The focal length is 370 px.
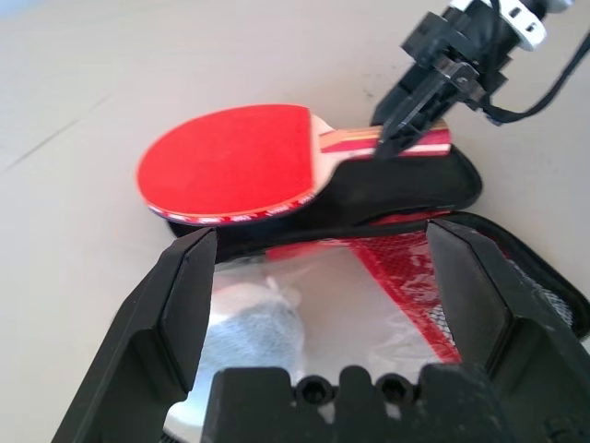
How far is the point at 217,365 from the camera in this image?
202 millimetres

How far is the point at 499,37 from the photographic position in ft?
0.836

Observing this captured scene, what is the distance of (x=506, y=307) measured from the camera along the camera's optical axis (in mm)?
81

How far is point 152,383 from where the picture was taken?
0.083 metres

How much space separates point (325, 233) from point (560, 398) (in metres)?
0.215

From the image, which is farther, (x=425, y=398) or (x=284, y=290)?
(x=284, y=290)

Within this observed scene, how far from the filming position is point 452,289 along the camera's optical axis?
0.105 m

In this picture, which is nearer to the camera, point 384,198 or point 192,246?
point 192,246

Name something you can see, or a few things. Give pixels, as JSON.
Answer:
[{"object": "white fluffy charm", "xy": [268, 315]}]

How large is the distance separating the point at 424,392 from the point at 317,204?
257 millimetres

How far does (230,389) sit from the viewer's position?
0.064 metres

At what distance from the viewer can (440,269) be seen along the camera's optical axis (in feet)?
0.373

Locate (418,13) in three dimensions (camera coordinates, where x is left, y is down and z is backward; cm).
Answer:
(-19.0, -32.4, -56.0)

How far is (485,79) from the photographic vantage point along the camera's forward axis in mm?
265

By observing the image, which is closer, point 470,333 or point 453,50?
point 470,333

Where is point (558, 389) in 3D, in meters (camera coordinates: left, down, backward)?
(-0.051, 0.032, -0.070)

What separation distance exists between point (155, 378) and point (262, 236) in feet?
0.696

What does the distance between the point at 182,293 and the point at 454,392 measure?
0.214 feet
